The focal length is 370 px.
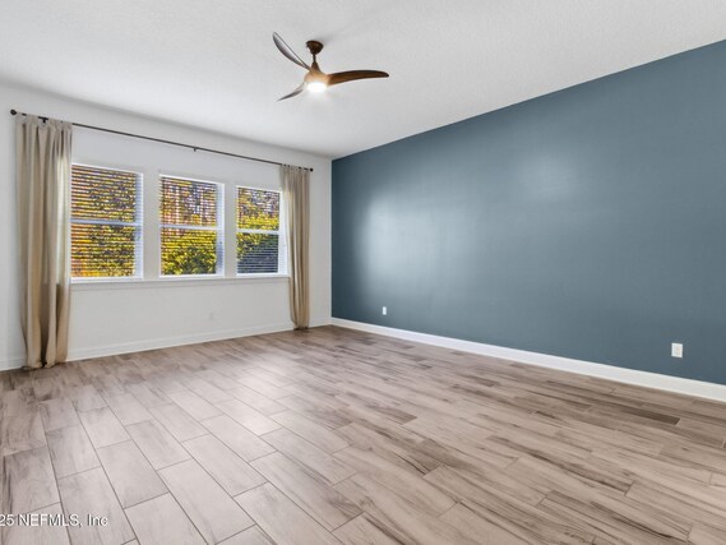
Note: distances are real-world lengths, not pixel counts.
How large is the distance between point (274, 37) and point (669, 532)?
340 cm

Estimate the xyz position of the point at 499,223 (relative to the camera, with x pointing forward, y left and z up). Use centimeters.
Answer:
(434, -161, 57)

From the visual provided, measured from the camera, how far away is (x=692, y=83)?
3047 millimetres

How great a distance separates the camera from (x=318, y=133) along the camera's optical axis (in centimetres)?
518

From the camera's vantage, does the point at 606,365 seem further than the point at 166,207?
No

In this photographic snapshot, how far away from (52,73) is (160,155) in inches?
53.5

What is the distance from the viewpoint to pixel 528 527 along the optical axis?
1.55 metres

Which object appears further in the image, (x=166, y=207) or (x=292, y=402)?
(x=166, y=207)

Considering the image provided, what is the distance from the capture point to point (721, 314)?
2931mm

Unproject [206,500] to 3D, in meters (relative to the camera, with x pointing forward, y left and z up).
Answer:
(1.76, 0.73, -1.06)

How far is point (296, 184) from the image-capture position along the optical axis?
6051 millimetres

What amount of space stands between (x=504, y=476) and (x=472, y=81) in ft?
11.2

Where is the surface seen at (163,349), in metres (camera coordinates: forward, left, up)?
(4.83, 2.53, -0.97)

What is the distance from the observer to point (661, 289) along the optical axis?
3212mm

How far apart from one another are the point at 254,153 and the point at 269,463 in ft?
15.5

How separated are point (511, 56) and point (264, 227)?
13.4 feet

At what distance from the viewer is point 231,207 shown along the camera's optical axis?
5489mm

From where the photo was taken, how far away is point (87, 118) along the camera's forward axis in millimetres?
4333

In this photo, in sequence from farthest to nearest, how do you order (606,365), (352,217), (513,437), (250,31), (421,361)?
1. (352,217)
2. (421,361)
3. (606,365)
4. (250,31)
5. (513,437)

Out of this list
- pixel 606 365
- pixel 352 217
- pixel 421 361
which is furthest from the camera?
pixel 352 217

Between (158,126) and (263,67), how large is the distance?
2.25m

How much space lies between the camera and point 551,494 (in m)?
1.77

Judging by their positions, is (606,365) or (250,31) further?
(606,365)
